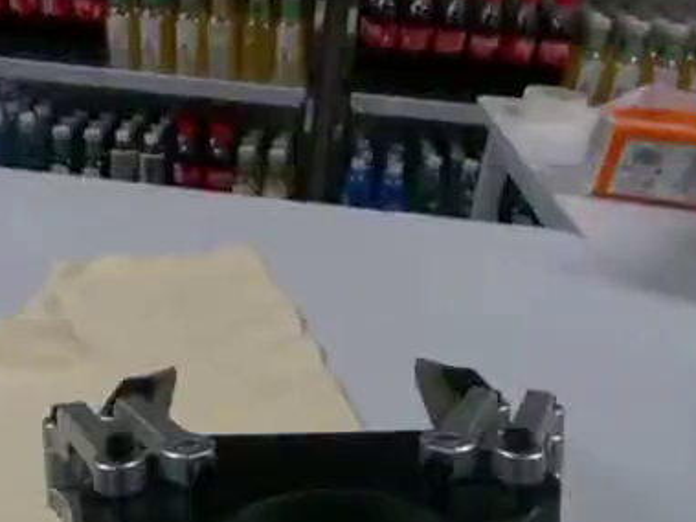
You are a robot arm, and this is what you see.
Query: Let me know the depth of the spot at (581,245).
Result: 60.4 cm.
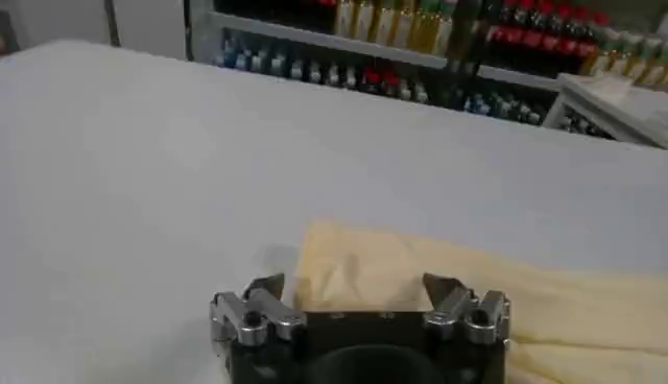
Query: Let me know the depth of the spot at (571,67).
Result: 132.6 cm.
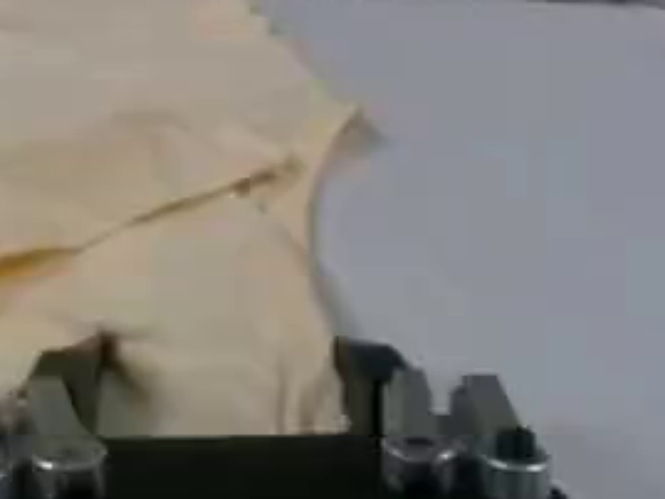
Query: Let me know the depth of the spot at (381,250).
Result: 29.6 cm.
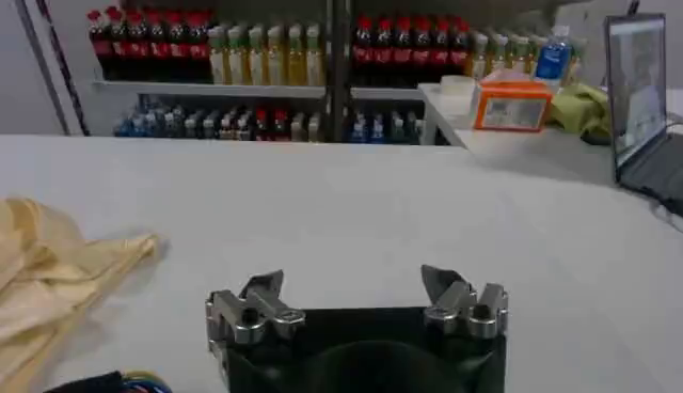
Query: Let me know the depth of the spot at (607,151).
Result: 70.4 cm.
